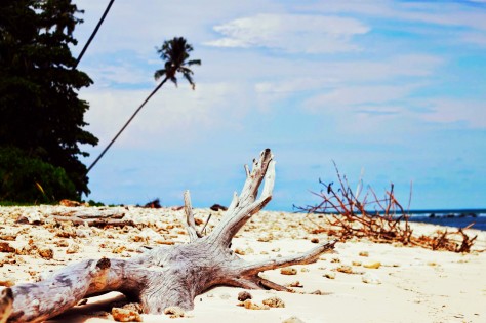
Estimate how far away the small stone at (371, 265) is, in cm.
728.1
